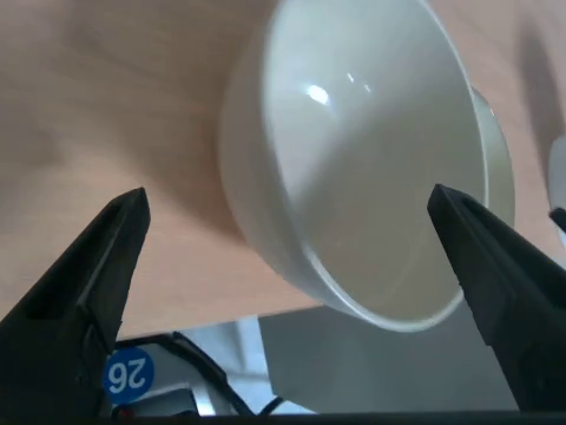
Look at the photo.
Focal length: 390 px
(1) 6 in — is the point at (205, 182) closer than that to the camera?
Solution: no
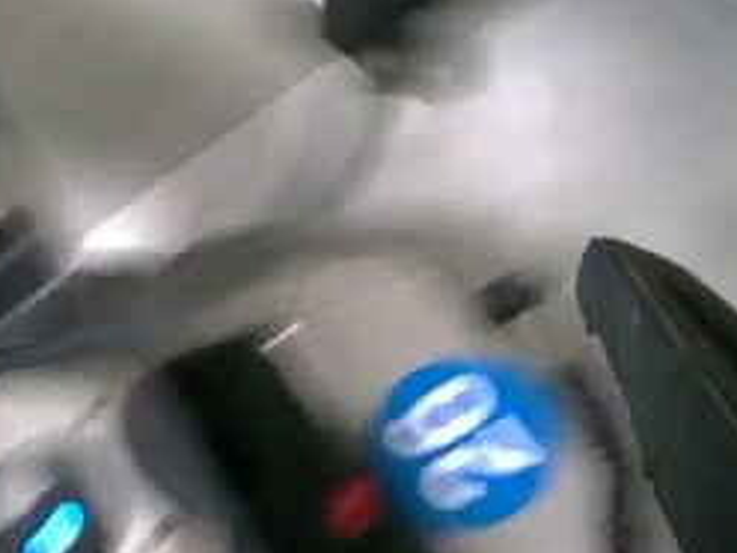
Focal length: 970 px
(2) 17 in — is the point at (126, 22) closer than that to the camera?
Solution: no
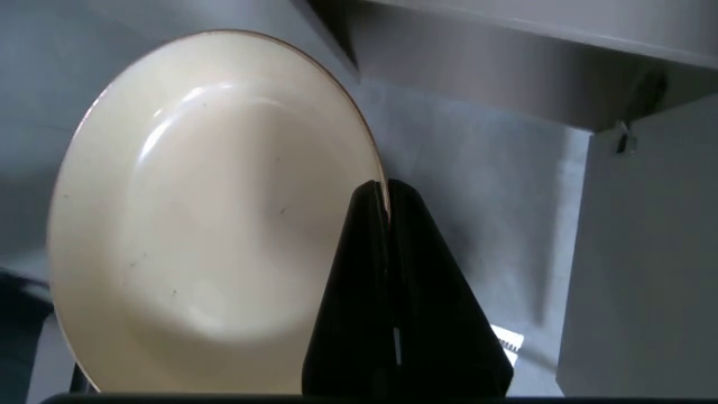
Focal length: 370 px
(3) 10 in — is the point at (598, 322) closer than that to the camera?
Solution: no
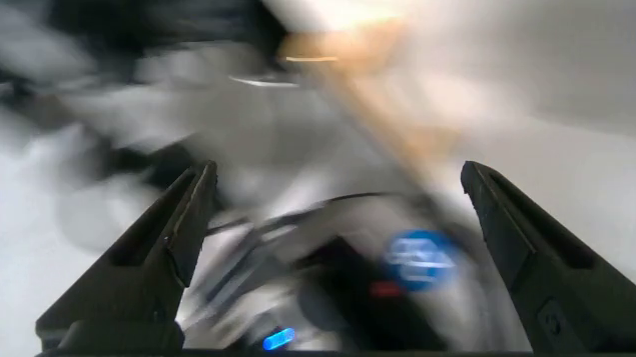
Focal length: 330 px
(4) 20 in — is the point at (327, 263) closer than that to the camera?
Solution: no
